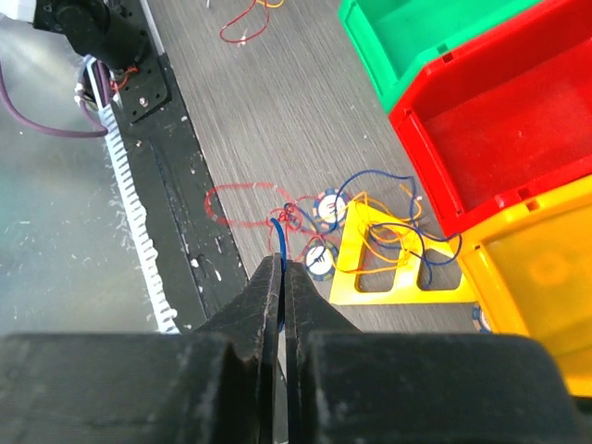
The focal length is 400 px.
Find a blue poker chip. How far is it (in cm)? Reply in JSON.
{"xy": [322, 252], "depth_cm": 39.1}
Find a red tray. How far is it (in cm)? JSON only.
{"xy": [548, 101], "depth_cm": 32.8}
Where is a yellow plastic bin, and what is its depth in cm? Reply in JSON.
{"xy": [570, 261], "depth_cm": 30.7}
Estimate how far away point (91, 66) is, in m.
0.568
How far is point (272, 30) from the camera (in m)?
0.453
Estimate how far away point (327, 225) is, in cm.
39.2
